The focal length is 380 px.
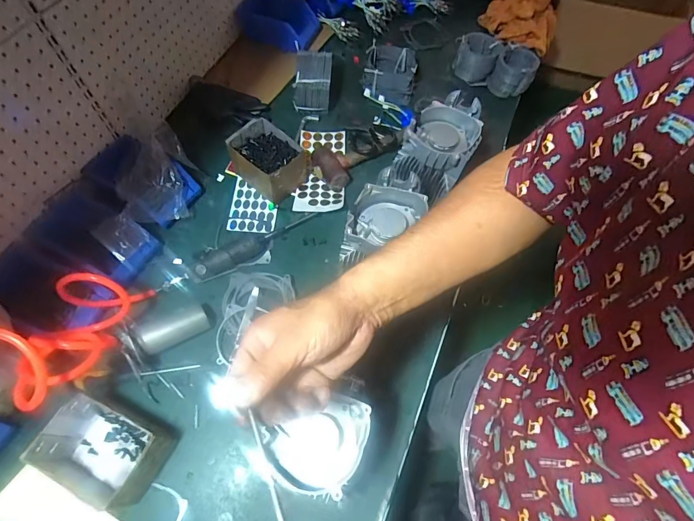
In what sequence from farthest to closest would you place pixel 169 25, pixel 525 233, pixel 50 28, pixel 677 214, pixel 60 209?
1. pixel 169 25
2. pixel 60 209
3. pixel 50 28
4. pixel 525 233
5. pixel 677 214

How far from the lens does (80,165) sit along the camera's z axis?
0.721 m

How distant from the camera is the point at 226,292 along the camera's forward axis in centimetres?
70.4

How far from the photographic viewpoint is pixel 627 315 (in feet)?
0.657

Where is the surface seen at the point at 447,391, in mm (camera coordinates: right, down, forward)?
(169, 219, 644)

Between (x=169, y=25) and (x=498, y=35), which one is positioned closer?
(x=169, y=25)

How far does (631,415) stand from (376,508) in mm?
519

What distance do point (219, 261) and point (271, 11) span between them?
2.185 feet

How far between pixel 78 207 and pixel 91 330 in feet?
0.778

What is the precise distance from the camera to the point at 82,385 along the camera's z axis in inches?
24.04

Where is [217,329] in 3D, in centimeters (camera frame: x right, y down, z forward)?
(-22.9, 12.1, 67.6)

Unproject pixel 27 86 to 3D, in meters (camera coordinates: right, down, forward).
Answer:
(-0.488, -0.265, 0.586)

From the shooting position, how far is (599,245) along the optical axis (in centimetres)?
23.6

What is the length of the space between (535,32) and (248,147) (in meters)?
0.923

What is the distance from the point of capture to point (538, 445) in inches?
10.72

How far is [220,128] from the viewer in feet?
2.914

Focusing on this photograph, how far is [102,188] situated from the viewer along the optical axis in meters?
0.735

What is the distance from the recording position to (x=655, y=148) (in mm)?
216

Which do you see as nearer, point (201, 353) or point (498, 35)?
point (201, 353)

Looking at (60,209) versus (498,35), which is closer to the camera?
(60,209)

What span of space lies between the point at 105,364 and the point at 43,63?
0.483 m

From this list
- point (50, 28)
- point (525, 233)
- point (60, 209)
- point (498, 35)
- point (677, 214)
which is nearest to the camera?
point (677, 214)

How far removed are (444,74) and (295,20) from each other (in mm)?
412
